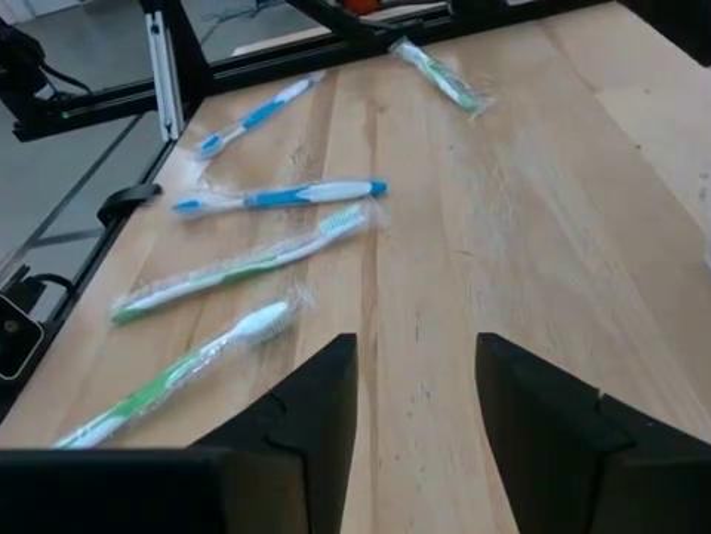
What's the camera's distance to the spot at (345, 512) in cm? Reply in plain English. 20.0 cm, roughly.
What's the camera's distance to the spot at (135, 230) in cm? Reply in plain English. 41.9 cm, roughly.
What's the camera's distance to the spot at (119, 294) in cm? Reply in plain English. 35.5 cm, roughly.
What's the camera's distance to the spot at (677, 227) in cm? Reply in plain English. 26.6 cm, roughly.
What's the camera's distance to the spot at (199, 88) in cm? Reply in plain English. 61.6 cm, roughly.
